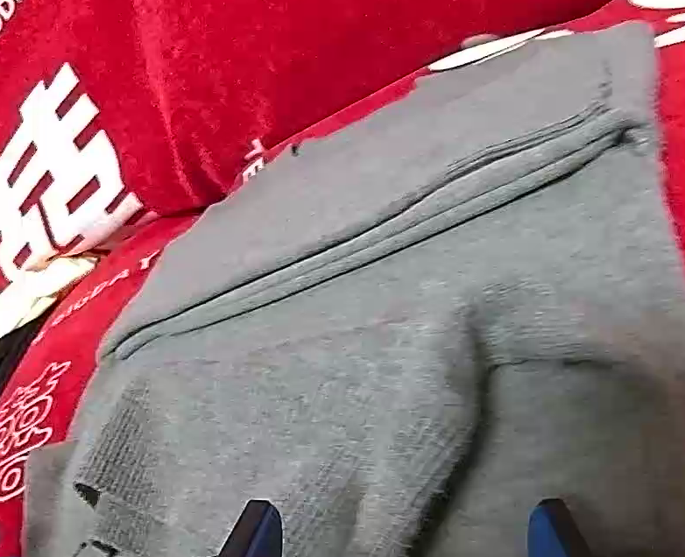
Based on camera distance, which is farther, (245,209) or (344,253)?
(245,209)

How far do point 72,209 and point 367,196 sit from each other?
21.21 inches

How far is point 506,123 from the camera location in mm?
233

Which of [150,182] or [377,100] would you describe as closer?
[377,100]

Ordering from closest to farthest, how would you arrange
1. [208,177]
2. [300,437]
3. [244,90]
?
[300,437], [244,90], [208,177]

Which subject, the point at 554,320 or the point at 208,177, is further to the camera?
the point at 208,177

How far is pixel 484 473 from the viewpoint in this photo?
0.137 meters

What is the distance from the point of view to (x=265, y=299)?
282 mm

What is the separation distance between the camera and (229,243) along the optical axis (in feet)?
1.187

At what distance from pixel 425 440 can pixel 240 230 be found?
0.854 ft

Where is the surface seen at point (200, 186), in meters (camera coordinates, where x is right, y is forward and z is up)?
(-0.162, 0.597, 0.107)

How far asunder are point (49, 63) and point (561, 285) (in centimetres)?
65.9

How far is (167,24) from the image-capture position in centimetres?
48.0

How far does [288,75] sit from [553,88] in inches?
11.37

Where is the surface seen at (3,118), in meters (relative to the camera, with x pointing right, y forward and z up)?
(-0.478, 0.631, 0.245)

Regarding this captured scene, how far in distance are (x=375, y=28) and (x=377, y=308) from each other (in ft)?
0.990

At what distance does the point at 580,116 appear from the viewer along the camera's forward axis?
201 millimetres

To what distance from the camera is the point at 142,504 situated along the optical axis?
0.652 ft

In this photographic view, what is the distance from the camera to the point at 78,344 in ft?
1.749

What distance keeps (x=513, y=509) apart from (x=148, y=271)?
52.2 centimetres

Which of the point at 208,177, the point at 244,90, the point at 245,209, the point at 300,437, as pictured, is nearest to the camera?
the point at 300,437

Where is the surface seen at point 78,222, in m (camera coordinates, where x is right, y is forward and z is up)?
(-0.350, 0.657, 0.086)

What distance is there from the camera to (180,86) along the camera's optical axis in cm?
50.8
